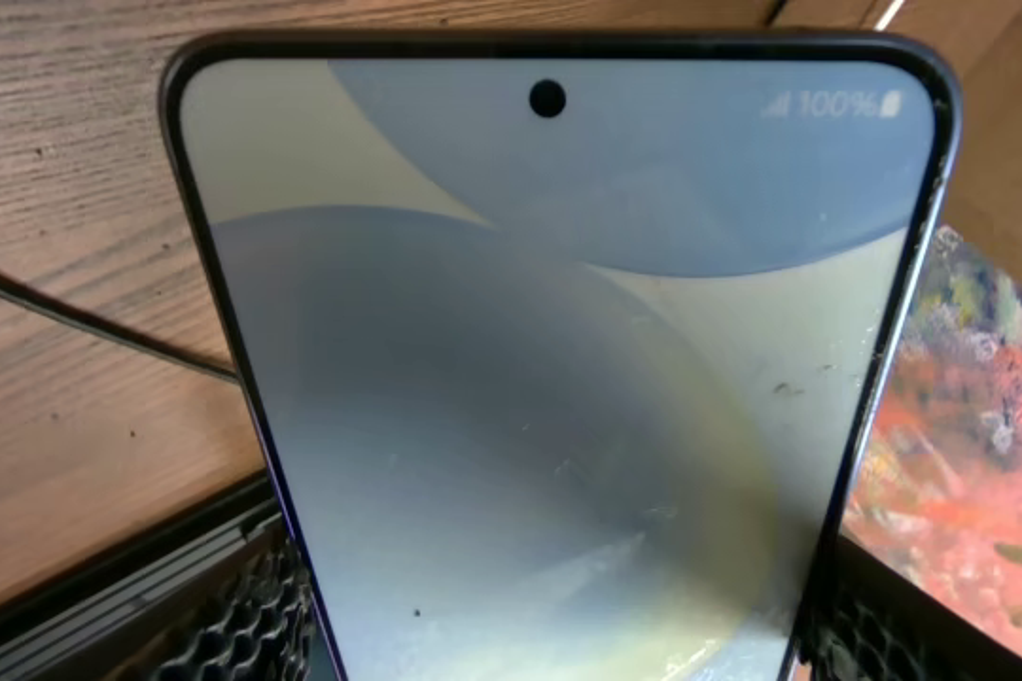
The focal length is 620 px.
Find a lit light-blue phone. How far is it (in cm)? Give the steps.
Pixel: (551, 360)
Opposite edges: (235, 355), (894, 355)
Size in pixels = 894 − 235 = 659 px
Real size ≈ 7.9 cm
Depth = focal length × real size ÷ size in pixels = 620 × 7.9 ÷ 659 = 7.4 cm
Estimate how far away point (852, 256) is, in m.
0.07
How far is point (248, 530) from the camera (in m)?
0.35
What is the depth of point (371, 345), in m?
0.07
